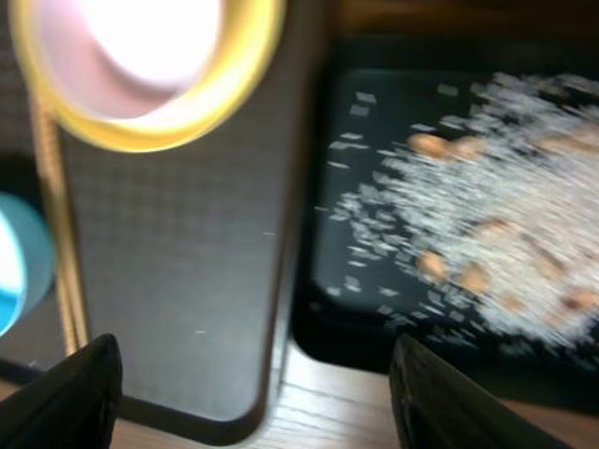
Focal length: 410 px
How far must the end effector move forward until its tips are level with the black tray @ (394, 67)?
187mm
Do the fingers need to come up or go down in the wrist cam's view to aim at the yellow plate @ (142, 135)?
up
Whether the black tray @ (394, 67) is to the gripper's right. Answer yes or no.
yes
Before grasping the yellow plate, should you move the gripper right? Answer yes or no.
no
if the hand moves 400mm straight ahead, does it still fall short of the yellow plate
Answer yes or no.
no
